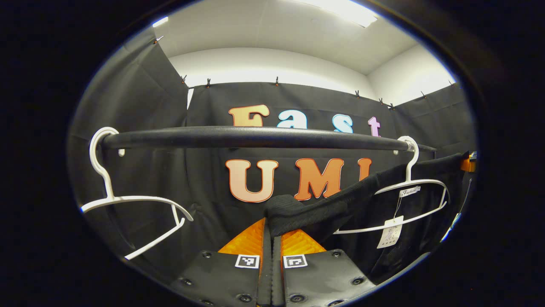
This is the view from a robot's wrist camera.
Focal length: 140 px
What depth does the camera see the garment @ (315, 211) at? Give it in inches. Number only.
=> 4.7
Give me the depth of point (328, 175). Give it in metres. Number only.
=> 0.835
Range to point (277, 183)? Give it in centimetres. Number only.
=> 80.1
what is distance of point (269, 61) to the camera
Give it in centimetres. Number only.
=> 150.9
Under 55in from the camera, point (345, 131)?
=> yes
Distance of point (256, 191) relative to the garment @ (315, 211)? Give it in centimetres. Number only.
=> 70.5
